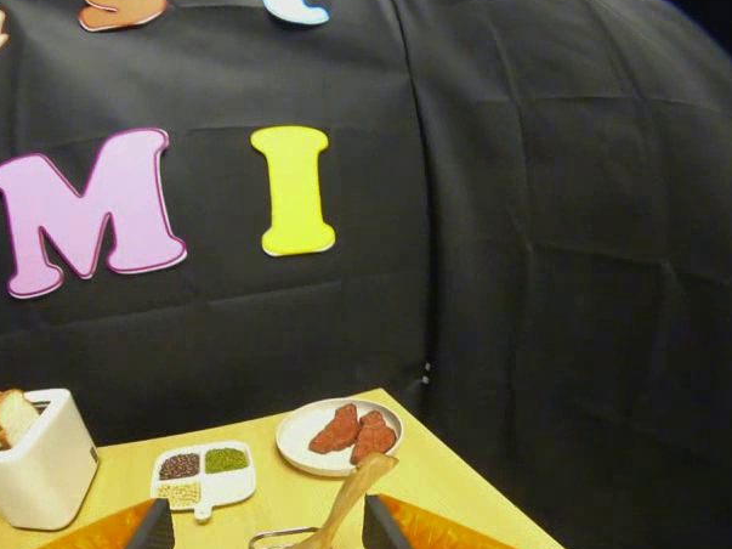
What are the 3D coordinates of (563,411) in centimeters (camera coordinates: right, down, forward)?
(47.3, 31.6, 76.3)

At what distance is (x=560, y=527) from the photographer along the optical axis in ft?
2.307

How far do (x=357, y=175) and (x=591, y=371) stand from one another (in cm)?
71.4

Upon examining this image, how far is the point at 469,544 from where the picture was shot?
3.62 inches

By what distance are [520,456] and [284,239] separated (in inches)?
32.30

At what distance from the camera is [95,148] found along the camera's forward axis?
1.934 feet

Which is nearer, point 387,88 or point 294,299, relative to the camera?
point 294,299

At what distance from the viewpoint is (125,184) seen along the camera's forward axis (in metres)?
0.629

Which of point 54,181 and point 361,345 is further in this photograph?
point 361,345

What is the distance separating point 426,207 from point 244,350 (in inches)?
24.38

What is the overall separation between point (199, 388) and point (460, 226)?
2.442ft

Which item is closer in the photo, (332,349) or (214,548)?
(214,548)

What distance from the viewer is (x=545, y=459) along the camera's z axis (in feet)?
2.569

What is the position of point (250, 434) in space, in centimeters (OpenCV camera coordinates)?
(-19.0, 31.1, 60.2)

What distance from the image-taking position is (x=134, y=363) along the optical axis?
65.0 centimetres

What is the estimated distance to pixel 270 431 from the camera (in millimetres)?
611

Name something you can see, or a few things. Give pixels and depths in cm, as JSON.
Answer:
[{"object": "wooden spoon", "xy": [324, 547], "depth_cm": 24.9}, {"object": "white toaster", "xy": [33, 462], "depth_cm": 29.3}]

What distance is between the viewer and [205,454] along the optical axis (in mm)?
520
